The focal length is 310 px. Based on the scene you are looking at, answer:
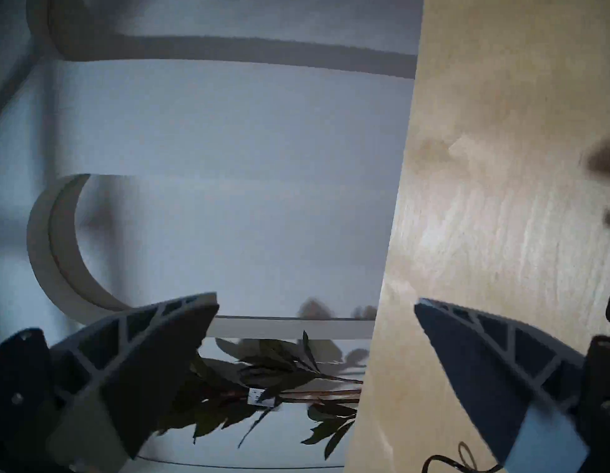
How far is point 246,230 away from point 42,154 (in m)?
1.05

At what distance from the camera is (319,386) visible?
1.65 metres

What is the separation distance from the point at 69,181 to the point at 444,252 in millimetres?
1757

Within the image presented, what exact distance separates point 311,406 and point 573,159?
169.4 centimetres

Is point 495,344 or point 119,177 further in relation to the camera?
point 119,177

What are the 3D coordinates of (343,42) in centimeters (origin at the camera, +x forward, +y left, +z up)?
(135.5, -18.2, 93.3)

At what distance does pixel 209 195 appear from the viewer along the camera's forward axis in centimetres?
151.5

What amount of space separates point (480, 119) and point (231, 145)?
1.20 m

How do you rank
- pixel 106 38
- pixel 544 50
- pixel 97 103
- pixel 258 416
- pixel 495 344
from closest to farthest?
pixel 495 344
pixel 544 50
pixel 97 103
pixel 106 38
pixel 258 416

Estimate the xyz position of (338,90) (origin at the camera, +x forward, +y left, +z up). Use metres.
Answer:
(1.243, -0.140, 0.624)

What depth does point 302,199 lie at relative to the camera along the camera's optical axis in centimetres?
153.7

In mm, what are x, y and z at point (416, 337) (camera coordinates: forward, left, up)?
(353, -131, -120)

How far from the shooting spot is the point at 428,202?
32.9 cm

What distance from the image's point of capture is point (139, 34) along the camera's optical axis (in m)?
1.31

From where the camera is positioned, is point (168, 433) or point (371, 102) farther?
point (168, 433)

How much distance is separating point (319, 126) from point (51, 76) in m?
1.26

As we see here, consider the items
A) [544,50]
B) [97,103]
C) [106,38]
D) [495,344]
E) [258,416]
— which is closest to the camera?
[495,344]

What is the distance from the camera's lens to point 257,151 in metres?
1.31

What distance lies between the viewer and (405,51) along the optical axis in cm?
136.7

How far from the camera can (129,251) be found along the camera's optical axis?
62.88 inches

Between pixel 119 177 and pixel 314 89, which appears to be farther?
pixel 119 177

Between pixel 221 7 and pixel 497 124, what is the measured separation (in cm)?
157.3

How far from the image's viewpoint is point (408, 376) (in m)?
0.37
